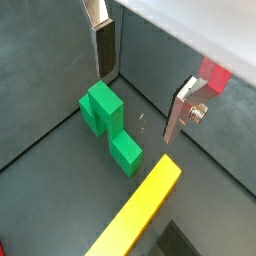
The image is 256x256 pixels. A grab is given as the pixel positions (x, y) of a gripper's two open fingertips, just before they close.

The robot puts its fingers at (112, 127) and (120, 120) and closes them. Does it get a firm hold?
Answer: No

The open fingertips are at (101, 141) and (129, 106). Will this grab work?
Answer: Yes

